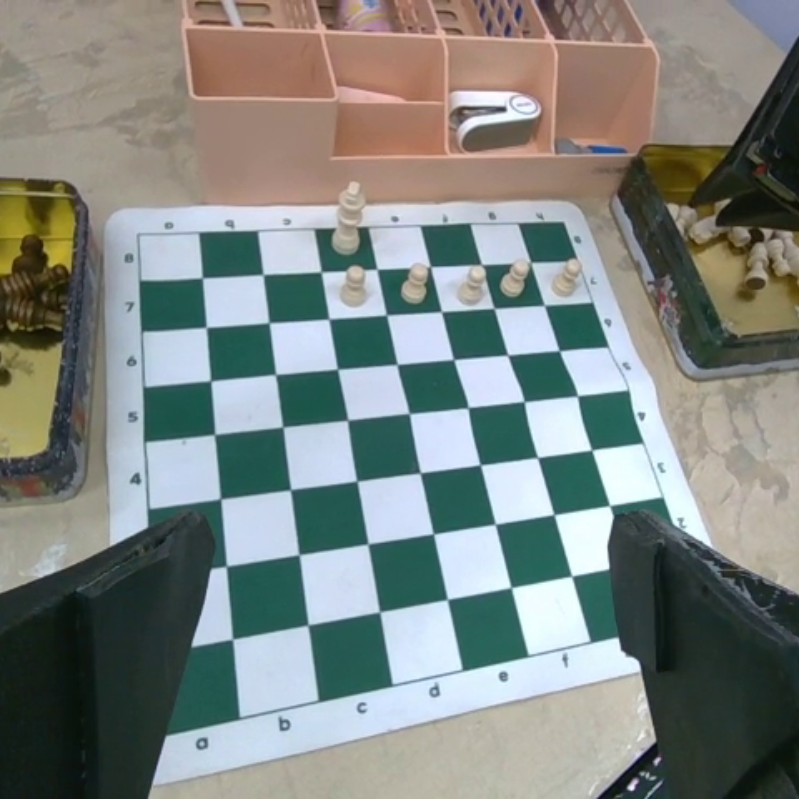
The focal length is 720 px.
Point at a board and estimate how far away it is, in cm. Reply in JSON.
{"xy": [408, 448], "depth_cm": 41.9}
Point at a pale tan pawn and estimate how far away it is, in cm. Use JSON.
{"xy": [413, 287], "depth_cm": 46.5}
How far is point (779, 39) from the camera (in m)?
0.756
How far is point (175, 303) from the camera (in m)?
0.430
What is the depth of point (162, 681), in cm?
12.2
